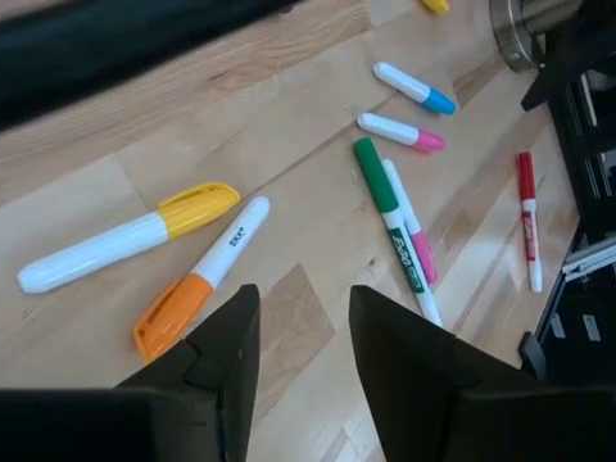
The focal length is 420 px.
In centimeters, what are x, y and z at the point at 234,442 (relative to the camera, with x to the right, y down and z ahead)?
(-1.3, 3.6, 7.0)

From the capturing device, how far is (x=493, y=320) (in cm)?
36.4

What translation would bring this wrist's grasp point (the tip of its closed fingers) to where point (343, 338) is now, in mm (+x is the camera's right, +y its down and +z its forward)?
(19, 39, 123)

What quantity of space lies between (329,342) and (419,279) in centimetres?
8.1

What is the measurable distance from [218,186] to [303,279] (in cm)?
6.9

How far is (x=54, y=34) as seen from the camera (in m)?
0.140

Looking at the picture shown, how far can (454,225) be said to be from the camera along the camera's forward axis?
0.332 m

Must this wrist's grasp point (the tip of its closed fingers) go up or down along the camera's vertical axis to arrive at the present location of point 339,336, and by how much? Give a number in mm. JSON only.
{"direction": "down", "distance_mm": 38}

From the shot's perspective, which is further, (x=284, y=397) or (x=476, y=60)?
(x=476, y=60)

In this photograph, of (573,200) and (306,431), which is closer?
(306,431)

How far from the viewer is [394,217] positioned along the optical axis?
26.1cm

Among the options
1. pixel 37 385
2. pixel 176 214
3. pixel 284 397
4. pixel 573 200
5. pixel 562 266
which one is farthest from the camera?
pixel 573 200

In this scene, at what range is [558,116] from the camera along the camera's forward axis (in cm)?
52.4

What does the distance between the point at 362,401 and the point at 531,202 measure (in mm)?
303

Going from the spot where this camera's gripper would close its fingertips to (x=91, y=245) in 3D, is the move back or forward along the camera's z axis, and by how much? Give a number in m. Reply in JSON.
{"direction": "forward", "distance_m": 0.027}

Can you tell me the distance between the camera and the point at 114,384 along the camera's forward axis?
145 mm

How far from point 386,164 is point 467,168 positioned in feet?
0.419

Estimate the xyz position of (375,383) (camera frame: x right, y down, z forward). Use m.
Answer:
(0.014, 0.032, 0.089)

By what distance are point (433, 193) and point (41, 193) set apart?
256 millimetres

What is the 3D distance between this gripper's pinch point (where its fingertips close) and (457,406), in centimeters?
5.4

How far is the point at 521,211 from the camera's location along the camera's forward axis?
0.432 m

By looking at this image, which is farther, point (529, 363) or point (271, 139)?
point (529, 363)

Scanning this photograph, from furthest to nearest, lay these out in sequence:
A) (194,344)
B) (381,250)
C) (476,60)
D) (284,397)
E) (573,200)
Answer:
1. (573,200)
2. (476,60)
3. (381,250)
4. (284,397)
5. (194,344)

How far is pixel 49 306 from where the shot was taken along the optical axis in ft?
0.435

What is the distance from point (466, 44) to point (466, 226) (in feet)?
0.540

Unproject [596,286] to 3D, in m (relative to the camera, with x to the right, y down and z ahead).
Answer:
(0.389, 0.076, 0.595)

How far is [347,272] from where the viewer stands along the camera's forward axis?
0.239 meters
